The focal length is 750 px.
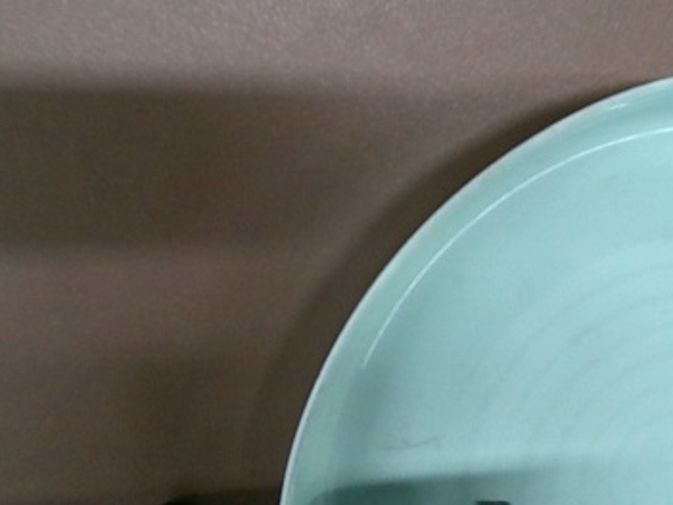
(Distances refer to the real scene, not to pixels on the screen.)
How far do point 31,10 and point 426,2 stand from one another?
0.223 ft

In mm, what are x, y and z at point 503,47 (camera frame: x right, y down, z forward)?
(32, -39, 139)

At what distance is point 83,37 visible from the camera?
129 millimetres

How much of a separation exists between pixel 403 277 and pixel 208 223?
0.038m

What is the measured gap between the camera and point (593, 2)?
0.139 metres

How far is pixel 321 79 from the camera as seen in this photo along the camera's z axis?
0.136 m

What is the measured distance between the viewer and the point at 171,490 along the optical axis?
153 mm

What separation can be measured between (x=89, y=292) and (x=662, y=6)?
0.123 meters

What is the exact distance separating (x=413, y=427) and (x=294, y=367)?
0.028 m

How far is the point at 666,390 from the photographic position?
162 millimetres

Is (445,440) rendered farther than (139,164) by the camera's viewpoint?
Yes

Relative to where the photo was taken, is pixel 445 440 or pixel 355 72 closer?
pixel 355 72

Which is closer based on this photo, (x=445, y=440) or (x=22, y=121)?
(x=22, y=121)

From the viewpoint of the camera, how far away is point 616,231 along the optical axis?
0.493ft

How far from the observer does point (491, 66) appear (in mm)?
140

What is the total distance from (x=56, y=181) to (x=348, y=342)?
0.197ft

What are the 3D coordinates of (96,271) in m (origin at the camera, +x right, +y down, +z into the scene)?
(-0.044, 0.004, 0.140)

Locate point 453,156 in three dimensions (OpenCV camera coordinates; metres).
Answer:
(0.023, -0.019, 0.144)

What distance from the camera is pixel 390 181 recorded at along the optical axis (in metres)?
0.143

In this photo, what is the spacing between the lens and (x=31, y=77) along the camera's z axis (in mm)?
129

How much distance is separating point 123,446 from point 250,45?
8.1cm
